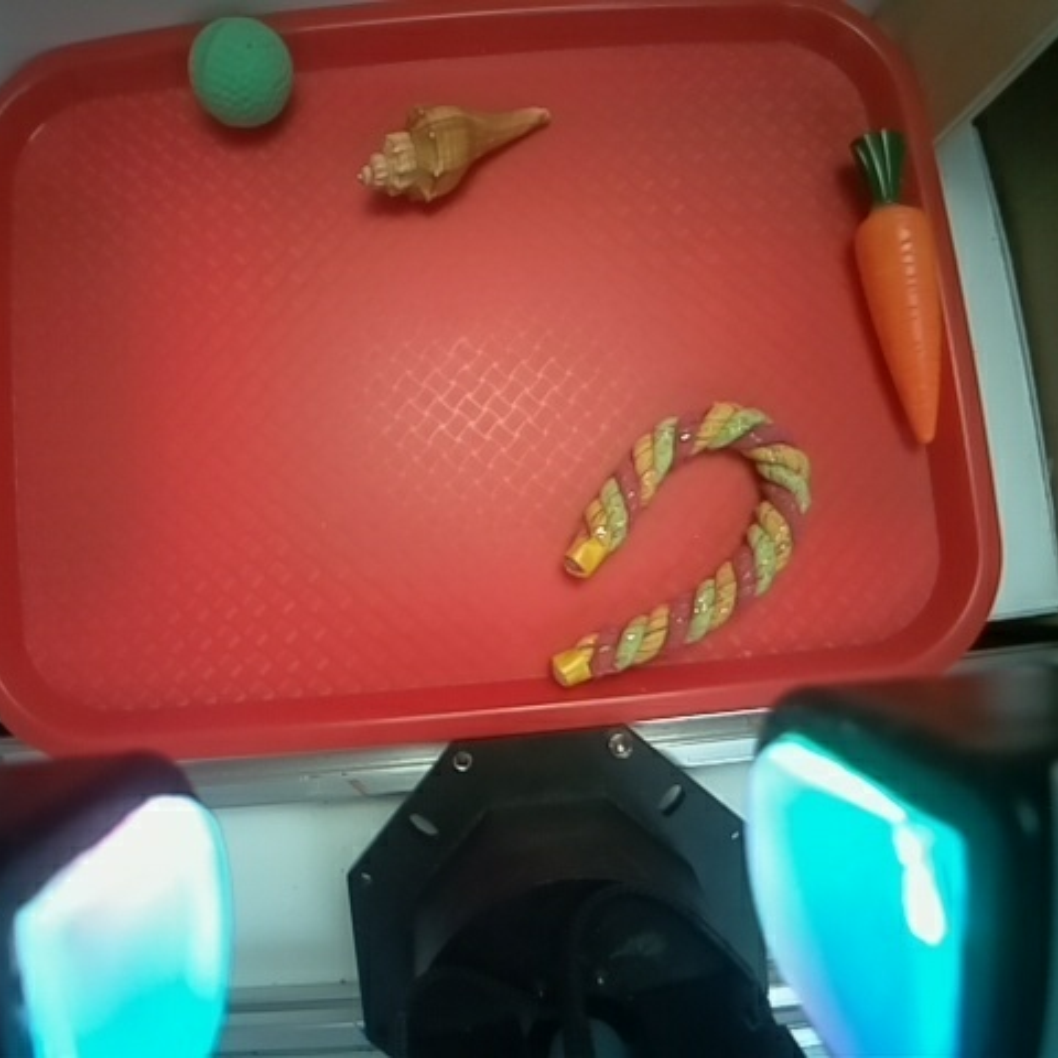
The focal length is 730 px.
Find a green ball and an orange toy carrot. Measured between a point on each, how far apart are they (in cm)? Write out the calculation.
Green ball: pixel (239, 73), depth ≈ 27.6 cm
Orange toy carrot: pixel (902, 298), depth ≈ 28.0 cm
Gap in the image plane ≈ 27.8 cm
Depth gap = 28.0 - 27.6 = 0.4 cm
Total distance = √(gap in the image plane² + depth gap²) = √(27.8² + 0.4²) = 27.8 cm
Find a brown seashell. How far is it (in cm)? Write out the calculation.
Position in the image: (437, 150)
Edges: (427, 108), (471, 168)
Apparent size = √((471 - 427)² + (168 - 108)²) = 74 px
True size ≈ 2.8 cm
Depth = focal length × true size / apparent size = 730 × 2.8 / 74 = 27.6 cm
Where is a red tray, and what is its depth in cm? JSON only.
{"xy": [267, 441], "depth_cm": 29.2}
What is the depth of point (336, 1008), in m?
0.278
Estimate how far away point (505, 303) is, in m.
0.296
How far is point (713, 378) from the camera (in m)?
0.295
